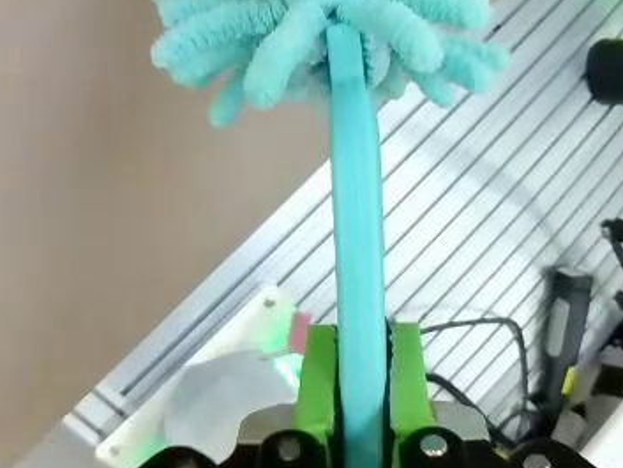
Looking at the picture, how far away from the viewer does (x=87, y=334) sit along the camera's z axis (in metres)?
0.413

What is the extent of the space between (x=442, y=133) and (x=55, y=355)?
1.405 ft

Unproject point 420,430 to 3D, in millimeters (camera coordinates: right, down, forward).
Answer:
(20, 36, 112)

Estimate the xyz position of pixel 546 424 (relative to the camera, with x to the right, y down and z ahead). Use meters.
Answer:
(0.303, 0.247, 0.765)

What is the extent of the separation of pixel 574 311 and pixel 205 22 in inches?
27.15

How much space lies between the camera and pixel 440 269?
675 mm

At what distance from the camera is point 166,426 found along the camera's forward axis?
58.8 centimetres

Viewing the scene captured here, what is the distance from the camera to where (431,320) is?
68.4 centimetres

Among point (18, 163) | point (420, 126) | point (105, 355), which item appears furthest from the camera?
point (420, 126)

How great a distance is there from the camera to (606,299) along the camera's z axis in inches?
30.66

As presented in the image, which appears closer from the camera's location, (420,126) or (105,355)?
(105,355)

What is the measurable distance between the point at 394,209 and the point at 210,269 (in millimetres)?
260

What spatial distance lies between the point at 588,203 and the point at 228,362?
471 millimetres

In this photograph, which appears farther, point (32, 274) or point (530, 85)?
point (530, 85)

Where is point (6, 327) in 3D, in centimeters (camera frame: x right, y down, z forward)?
(-20.2, 6.5, 39.1)

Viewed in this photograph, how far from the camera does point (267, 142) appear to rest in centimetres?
42.8

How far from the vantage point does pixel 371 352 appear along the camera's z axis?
123 millimetres

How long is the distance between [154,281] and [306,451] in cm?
33.3

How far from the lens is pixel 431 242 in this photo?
66.3 cm

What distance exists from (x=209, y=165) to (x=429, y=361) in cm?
38.9

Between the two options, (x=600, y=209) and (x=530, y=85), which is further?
(x=600, y=209)

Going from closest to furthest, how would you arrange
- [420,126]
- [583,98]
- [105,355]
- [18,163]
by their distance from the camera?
[18,163], [105,355], [420,126], [583,98]

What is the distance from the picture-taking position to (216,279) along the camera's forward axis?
1.933 ft
